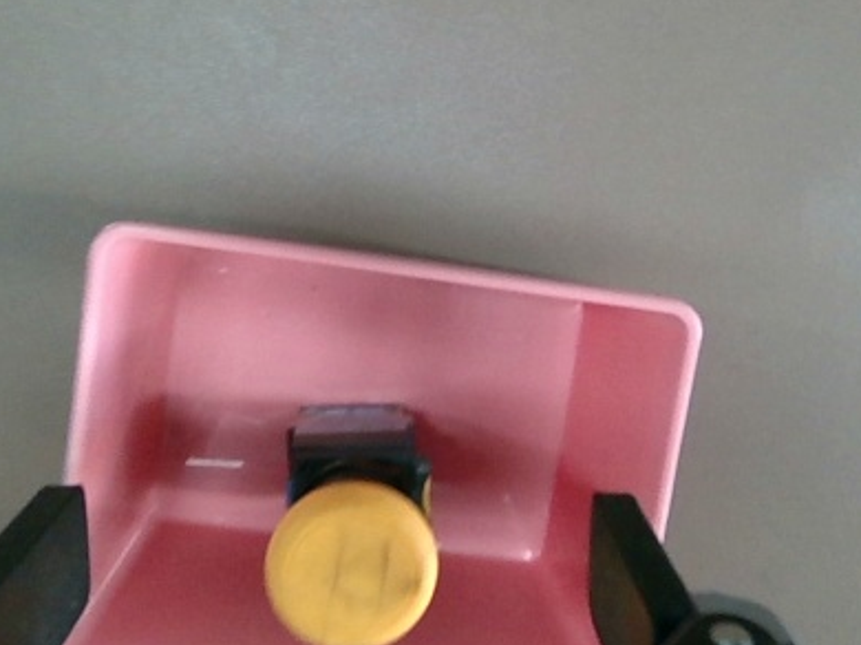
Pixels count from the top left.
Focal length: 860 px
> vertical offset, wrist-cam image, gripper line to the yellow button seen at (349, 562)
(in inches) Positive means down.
+0.9
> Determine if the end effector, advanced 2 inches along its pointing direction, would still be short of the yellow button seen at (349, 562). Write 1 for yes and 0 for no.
0
